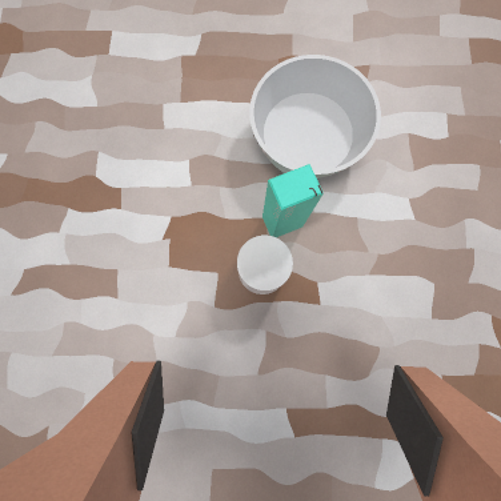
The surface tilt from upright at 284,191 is 89 deg.
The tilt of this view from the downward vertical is 10 deg.
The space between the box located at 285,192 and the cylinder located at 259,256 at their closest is 5mm.
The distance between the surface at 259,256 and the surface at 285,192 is 42mm.
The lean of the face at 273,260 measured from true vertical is 90 deg.
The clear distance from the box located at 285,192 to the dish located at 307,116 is 9mm.
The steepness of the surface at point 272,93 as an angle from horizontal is 74 deg.
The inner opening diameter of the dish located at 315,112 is 68mm.
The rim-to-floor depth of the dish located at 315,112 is 24mm.
